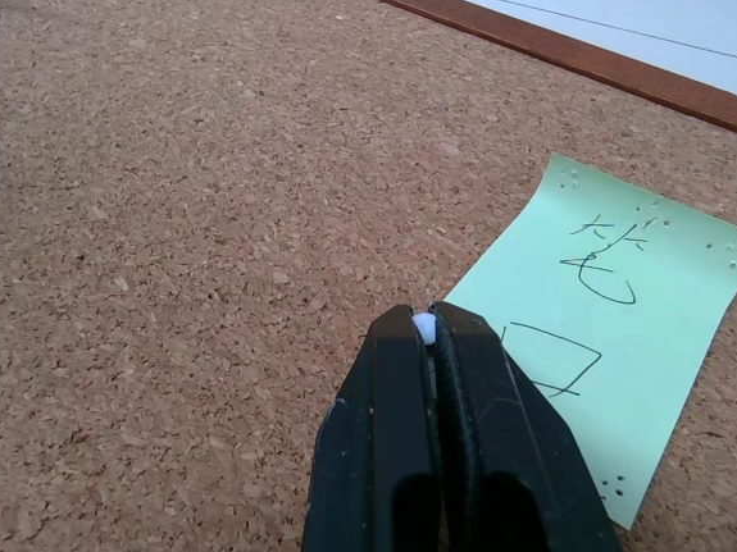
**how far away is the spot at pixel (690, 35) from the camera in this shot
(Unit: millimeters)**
210 millimeters

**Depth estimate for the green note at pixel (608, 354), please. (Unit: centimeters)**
11 centimeters

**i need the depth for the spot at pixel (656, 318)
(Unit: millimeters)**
113 millimeters

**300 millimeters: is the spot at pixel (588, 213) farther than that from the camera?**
No

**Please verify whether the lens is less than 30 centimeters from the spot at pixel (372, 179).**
Yes

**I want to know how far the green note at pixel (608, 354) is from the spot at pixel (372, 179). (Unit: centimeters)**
7 centimeters

